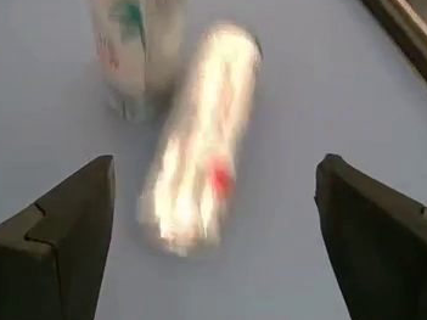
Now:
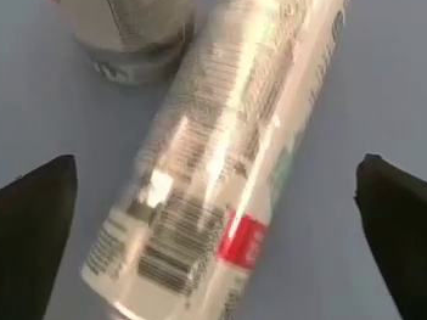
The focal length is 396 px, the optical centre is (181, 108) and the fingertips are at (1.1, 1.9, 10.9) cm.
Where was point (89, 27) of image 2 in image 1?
[129, 84]
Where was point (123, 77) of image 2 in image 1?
[136, 116]
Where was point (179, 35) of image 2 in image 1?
[167, 86]
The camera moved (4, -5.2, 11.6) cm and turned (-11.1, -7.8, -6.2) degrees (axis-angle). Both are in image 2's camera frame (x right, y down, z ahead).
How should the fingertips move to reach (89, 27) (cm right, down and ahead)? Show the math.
In image 1: (129, 84)
Lens distortion: small
With the camera's turn undone = (129, 84) rotated by (11.1, 7.8, 6.2) degrees = (190, 3)
Disparity in x = 190 − 89 = 101 px
Pixels from centre = 190 − 181 = 9 px
Depth = (focal length × move right − pixels from centre × move ahead) ÷ disparity = (396 × 4 − 9 × 11.6) ÷ 101 = (1584 − 104.4) ÷ 101 = 1479.6 ÷ 101 = 14.6 cm
Right of the camera = (x − centre x) × depth ÷ focal length = (89 − 181) × 14.6 ÷ 396 = -3.4 cm
Down from the camera = (y − centre y) × depth ÷ focal length = (27 − 108) × 14.6 ÷ 396 = -3.0 cm
Offset = (right, down, depth) − fingertips = (-3.4, -3.0, 14.6) − (1.1, 1.9, 10.9) = (-4.5, -4.9, 3.7) cm
Is that point where the fingertips would close? no
